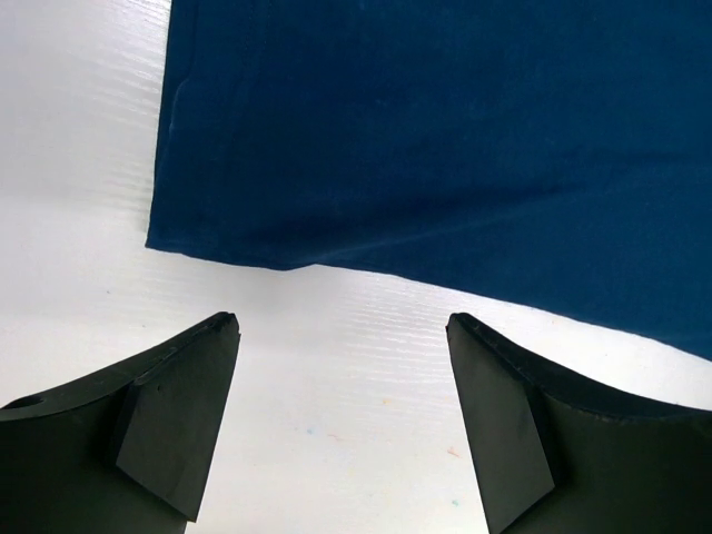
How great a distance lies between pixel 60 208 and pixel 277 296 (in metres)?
0.100

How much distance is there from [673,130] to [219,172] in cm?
20.7

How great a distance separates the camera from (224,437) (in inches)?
9.99

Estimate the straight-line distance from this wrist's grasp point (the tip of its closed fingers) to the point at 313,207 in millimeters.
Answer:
63

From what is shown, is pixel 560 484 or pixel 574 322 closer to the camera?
pixel 560 484

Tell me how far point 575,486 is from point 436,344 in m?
0.180

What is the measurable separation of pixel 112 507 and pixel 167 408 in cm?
2.3

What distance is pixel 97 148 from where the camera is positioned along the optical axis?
0.173 meters

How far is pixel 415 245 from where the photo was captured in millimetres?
208

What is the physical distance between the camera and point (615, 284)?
23.8 cm

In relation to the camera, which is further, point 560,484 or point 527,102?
point 527,102

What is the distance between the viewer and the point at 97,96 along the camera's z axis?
16.5 cm

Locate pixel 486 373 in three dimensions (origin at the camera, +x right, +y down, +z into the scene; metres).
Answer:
(0.031, 0.025, 0.107)

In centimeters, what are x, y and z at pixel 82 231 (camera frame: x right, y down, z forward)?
(-12.0, -1.8, 18.8)

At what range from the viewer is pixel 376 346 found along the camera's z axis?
238mm

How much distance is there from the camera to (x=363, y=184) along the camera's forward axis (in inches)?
7.51

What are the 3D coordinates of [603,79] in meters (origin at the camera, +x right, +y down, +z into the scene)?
(0.105, -0.083, 0.185)

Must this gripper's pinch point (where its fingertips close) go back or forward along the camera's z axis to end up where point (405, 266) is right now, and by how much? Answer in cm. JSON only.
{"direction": "forward", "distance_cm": 6.4}

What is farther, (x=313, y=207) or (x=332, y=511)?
(x=332, y=511)

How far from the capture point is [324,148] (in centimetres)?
18.1

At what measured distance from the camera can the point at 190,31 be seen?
0.518 ft

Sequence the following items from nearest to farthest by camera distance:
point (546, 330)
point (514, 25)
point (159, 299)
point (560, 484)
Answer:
1. point (560, 484)
2. point (514, 25)
3. point (159, 299)
4. point (546, 330)

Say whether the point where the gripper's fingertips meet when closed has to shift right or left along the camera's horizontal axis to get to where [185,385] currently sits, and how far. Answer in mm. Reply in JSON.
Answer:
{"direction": "left", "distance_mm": 36}

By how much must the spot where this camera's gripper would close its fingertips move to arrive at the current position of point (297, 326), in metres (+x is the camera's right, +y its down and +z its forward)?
(-0.026, 0.011, 0.076)

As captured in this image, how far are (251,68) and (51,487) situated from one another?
14.9cm

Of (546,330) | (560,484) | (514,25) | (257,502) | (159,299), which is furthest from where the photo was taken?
(257,502)
